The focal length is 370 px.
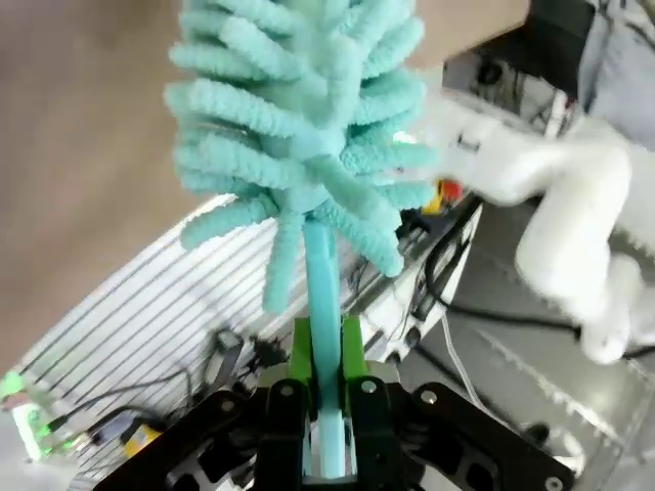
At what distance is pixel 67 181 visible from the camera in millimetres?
175

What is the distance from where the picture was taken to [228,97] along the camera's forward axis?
3.16 inches

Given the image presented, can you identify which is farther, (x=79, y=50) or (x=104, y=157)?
(x=104, y=157)

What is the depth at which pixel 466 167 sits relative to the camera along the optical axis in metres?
0.508

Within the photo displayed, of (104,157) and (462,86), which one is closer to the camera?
(104,157)

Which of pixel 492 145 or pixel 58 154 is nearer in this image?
pixel 58 154

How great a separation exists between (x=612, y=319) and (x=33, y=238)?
81.9 cm

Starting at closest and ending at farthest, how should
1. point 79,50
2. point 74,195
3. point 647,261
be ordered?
point 79,50 < point 74,195 < point 647,261

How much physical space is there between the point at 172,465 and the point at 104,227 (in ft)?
0.610

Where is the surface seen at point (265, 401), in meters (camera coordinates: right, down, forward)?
(-0.019, 0.045, 0.103)

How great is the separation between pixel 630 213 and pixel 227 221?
12.631 ft

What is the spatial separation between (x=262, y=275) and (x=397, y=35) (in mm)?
533

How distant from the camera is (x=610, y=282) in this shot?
1.888 ft

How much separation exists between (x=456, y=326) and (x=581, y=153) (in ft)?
7.884

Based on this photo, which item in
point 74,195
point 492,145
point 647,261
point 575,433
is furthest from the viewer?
point 647,261

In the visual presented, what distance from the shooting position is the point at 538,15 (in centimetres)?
81.1

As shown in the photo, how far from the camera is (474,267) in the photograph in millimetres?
2890

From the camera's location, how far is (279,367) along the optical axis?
0.393 feet

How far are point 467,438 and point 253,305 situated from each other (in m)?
0.571

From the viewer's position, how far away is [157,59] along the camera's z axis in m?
0.176

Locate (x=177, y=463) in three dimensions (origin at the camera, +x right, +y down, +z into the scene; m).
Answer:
(-0.037, 0.052, 0.075)

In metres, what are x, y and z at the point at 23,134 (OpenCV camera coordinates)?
(-0.161, -0.061, 0.139)

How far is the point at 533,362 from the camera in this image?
7.736ft
